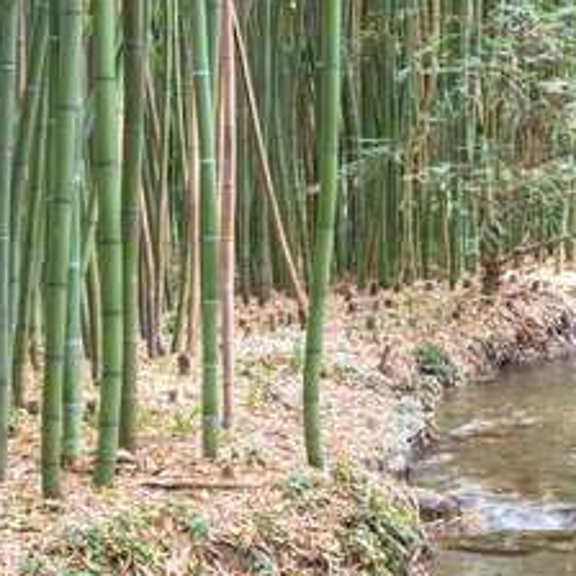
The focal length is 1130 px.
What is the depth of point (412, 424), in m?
4.145
